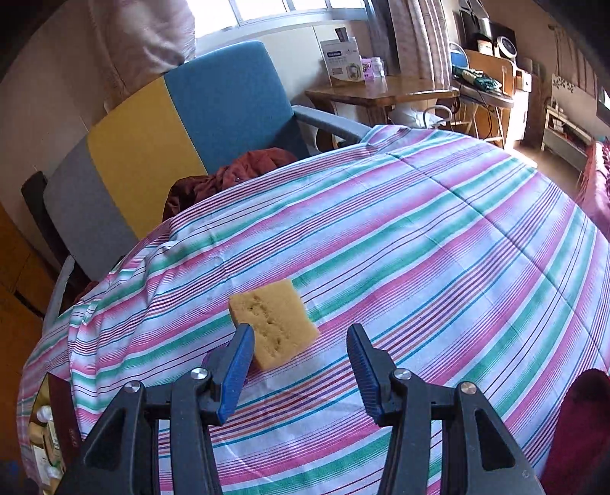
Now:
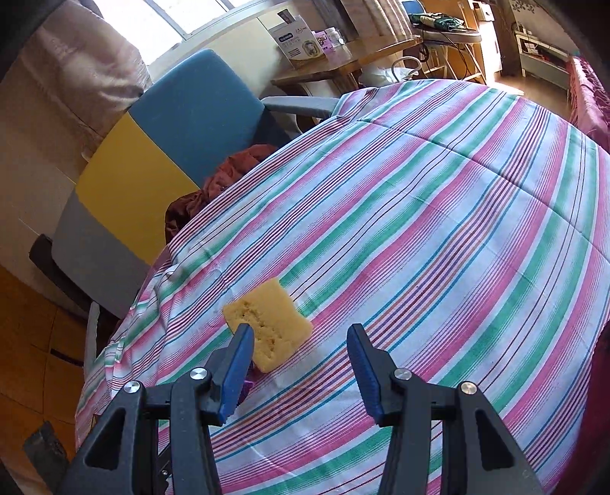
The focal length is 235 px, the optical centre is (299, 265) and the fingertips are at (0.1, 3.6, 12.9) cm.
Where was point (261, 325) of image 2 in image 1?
[269, 322]
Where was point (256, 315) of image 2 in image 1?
[265, 311]
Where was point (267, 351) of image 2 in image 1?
[272, 349]
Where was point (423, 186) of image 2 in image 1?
[439, 230]
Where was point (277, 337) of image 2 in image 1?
[284, 337]
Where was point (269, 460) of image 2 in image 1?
[244, 461]
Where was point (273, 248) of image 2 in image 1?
[284, 251]
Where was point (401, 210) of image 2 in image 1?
[416, 247]
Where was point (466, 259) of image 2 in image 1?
[466, 302]
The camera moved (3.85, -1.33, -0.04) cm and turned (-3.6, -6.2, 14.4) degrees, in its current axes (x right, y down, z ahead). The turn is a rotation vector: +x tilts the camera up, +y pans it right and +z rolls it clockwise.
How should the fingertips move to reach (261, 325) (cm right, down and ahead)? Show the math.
Same point in image 1: (269, 322)
Lens distortion: small
Without the rotation = (269, 322) rotated by (3.6, 6.2, -14.4) degrees = (308, 309)
Disparity in x = 308 - 261 = 47 px
Pixels from centre = 308 - 299 = 9 px
Depth = (focal length × move right - pixels from centre × move ahead) / disparity = (235 × 3.85 - 9 × (-0.04)) / 47 = (904.75 - (-0.36)) / 47 = 905.11 / 47 = 19.3 cm
Right of the camera ≈ -3.2 cm
Down from the camera ≈ 5.1 cm
From the fingertips = (right, down, depth) - fingertips = (-3.2, 5.1, 19.3) - (0.1, 3.6, 12.9) = (-3.3, 1.5, 6.4) cm
Would the fingertips close on that exact spot? no
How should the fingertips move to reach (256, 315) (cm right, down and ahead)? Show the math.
Same point in image 1: (265, 311)
Lens distortion: small
Without the rotation = (265, 311) rotated by (3.6, 6.2, -14.4) degrees = (301, 299)
Disparity in x = 301 - 256 = 45 px
Pixels from centre = 301 - 299 = 2 px
Depth = (focal length × move right - pixels from centre × move ahead) / disparity = (235 × 3.85 - 2 × (-0.04)) / 45 = (904.75 - (-0.08)) / 45 = 904.83 / 45 = 20.1 cm
Right of the camera ≈ -3.9 cm
Down from the camera ≈ 4.4 cm
From the fingertips = (right, down, depth) - fingertips = (-3.9, 4.4, 20.1) - (0.1, 3.6, 12.9) = (-4.0, 0.8, 7.2) cm
Would the fingertips close on that exact spot? no
